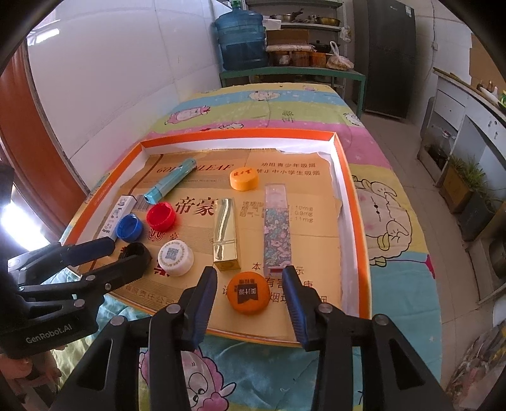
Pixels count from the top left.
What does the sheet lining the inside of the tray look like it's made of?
It looks like brown cardboard or heavy brown paper.
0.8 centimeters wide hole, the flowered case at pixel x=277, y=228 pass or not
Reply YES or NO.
NO
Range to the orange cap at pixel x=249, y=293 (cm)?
12.2 centimeters
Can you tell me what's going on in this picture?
Black gripper fingers reach toward an orange-rimmed tray of bottle caps and small boxes on a table with a colorful cartoon cloth, with a kitchen-like area behind it.
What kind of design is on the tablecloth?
Cartoon pigs on colorful bands
